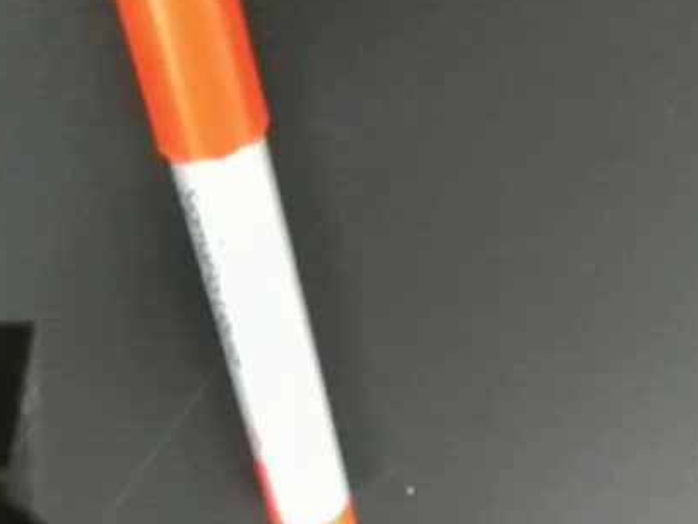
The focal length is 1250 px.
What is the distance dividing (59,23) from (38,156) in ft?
0.081

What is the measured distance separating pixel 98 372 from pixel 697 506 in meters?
0.139

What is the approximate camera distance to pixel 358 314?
0.250 metres

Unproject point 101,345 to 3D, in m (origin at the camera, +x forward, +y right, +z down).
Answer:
(0.238, -0.048, 0.016)

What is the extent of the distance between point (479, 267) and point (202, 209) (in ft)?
0.205

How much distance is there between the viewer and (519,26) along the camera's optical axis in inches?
9.11

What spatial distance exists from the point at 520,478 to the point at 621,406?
0.026m

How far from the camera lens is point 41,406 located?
241 millimetres

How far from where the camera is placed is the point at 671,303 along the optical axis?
267 millimetres

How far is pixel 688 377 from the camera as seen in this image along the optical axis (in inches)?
10.91

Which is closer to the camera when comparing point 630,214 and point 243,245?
point 243,245

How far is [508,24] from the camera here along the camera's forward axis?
231mm

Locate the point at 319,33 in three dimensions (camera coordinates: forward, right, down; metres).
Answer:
(0.222, -0.006, -0.040)

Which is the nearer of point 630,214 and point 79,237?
point 79,237

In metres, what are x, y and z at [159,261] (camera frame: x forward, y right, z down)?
(0.233, -0.036, 0.000)

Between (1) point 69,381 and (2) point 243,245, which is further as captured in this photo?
(1) point 69,381

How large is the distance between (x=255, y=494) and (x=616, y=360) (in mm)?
79

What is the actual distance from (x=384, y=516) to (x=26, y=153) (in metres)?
0.113

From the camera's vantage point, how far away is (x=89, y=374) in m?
0.240

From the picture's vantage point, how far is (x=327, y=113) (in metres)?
0.229

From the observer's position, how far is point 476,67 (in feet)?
0.763
